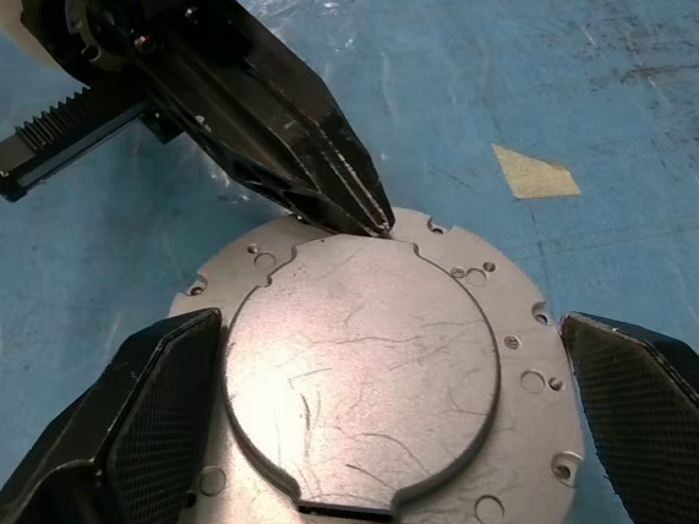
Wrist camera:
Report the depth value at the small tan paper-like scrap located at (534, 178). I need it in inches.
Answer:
7.1
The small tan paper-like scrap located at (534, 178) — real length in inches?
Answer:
1.1
